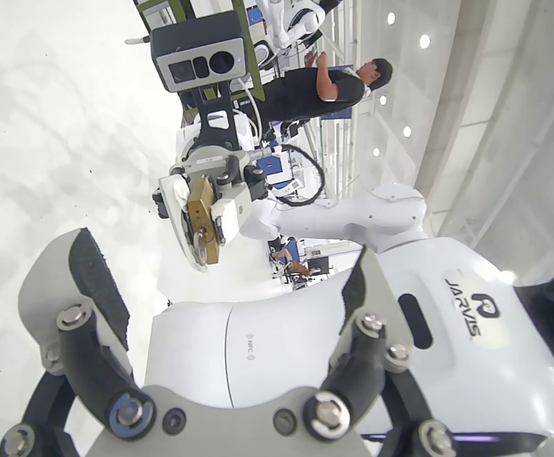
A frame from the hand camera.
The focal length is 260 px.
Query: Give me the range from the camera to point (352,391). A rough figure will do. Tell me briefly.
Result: The range from the camera to point (352,391) is 64mm.
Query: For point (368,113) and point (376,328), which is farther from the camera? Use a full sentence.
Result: Of point (368,113) and point (376,328), the more distant from the viewpoint is point (368,113).
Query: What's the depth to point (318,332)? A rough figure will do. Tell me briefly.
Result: The camera sees point (318,332) at a depth of 390mm.
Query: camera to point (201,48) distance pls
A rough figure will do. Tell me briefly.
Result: The z-distance from the camera to point (201,48) is 170mm.
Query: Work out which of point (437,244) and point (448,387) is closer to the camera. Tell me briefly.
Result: Depth-wise, of point (437,244) and point (448,387), the nearer is point (448,387).
